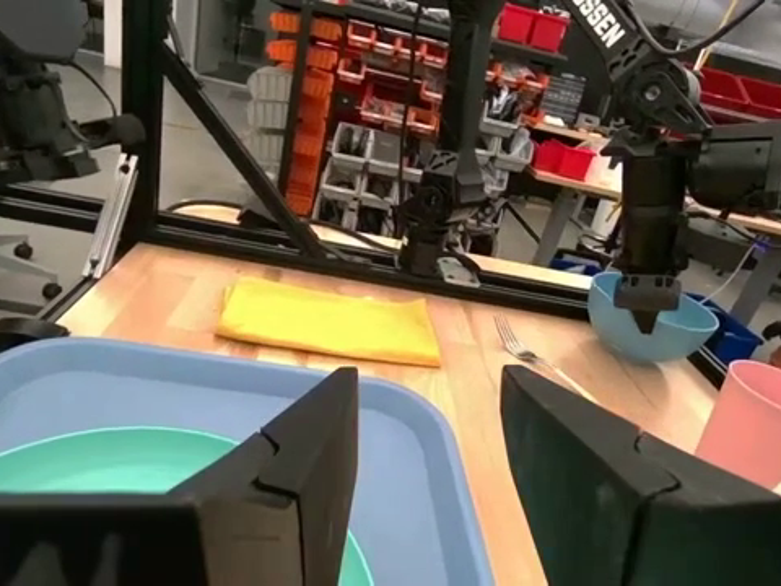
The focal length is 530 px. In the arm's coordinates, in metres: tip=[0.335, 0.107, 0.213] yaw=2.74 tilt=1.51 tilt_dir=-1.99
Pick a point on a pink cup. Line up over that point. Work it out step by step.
Pink cup: pixel (776, 415)
Going straight down, the gripper lands: below the image
Gap right in the image: about 0.320 m
Gap up in the image: about 0.229 m
Image right, in the arm's axes = (cos(yaw), sin(yaw)) = (cos(2.74), sin(2.74)) = (-0.920, 0.391)
Image up, in the arm's axes = (-sin(yaw), cos(yaw)) = (-0.391, -0.920)
Move = gap right * image right + gap up * image up = 0.320 * (-0.920, 0.391) + 0.229 * (-0.391, -0.920) = (-0.384, -0.086) m
Target = tip + move = (0.335, 0.107) + (-0.384, -0.086) = (-0.049, 0.021) m
Distance to move = sqrt((-0.384)^2 + (-0.086)^2) = 0.394 m
Lined up already (within 0.02 m)? 0.394 >= 0.02, so no
